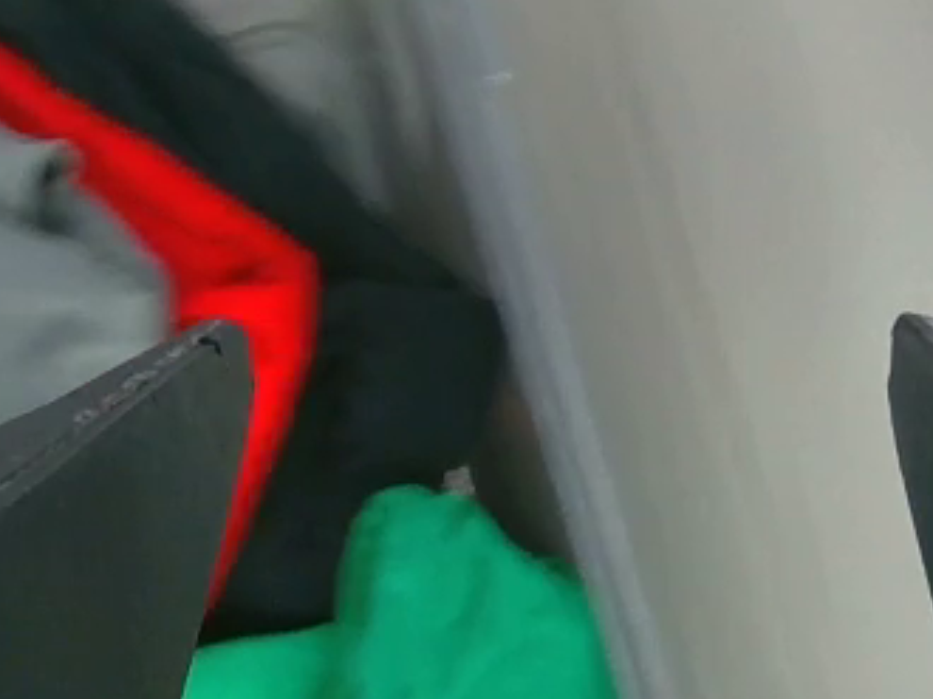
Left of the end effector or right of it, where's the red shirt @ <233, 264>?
left

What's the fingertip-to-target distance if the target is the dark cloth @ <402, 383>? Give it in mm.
156

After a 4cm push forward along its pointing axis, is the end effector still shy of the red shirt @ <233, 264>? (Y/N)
Y

